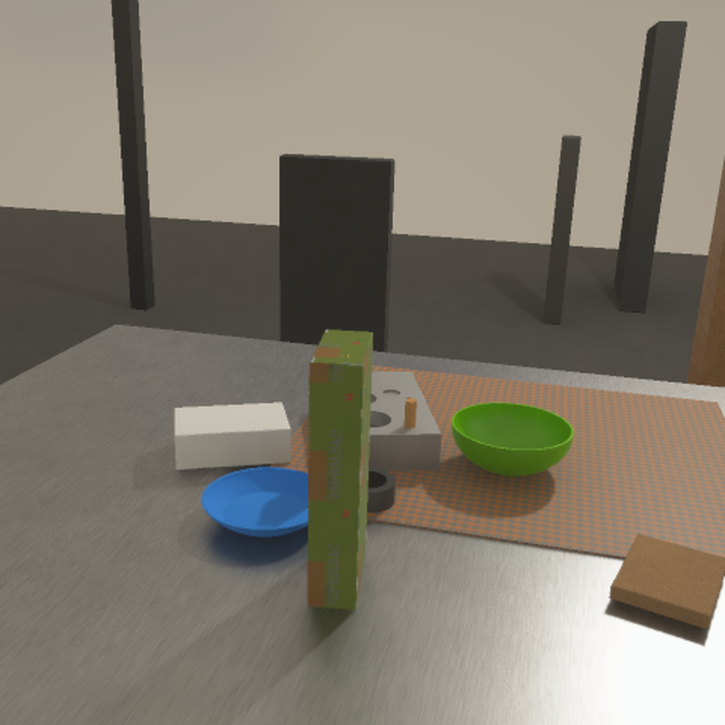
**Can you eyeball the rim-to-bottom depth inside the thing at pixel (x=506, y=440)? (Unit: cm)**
3.7 centimeters

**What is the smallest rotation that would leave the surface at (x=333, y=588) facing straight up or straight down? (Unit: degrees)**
90 degrees

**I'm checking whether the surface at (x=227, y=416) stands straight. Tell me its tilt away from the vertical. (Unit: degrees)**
90 degrees

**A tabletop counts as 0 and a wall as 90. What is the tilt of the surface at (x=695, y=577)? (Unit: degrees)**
0 degrees

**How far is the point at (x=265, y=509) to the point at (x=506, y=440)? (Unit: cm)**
26.0 centimeters

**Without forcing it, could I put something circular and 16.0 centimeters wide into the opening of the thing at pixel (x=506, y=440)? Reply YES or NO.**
NO

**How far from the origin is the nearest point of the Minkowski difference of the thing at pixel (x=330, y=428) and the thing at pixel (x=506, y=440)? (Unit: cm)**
15.0 centimeters

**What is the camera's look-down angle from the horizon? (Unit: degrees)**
19 degrees

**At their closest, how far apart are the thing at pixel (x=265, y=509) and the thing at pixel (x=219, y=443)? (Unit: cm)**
4.0 centimeters

